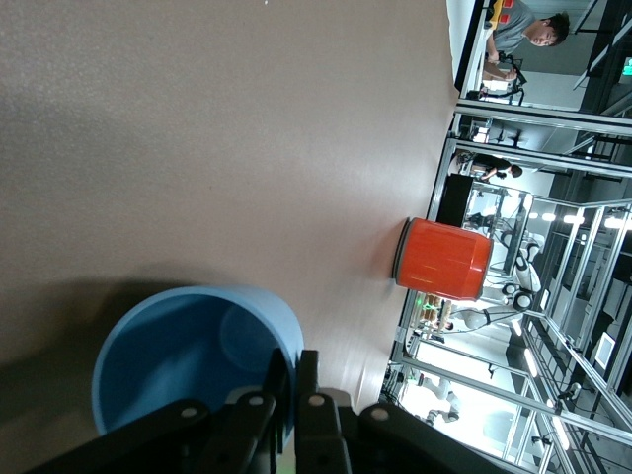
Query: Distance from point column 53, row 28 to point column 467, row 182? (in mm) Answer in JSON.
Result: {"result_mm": 1825}
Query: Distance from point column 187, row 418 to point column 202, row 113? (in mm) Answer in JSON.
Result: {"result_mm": 137}
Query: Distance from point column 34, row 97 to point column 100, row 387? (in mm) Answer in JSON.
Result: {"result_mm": 103}
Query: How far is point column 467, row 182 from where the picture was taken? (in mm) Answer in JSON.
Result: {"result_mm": 1759}
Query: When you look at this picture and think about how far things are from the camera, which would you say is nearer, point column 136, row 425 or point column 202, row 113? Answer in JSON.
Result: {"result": "point column 136, row 425"}
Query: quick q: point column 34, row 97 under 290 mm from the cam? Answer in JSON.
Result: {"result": true}
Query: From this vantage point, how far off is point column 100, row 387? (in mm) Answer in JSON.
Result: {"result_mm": 143}
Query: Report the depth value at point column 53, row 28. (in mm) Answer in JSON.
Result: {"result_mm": 115}
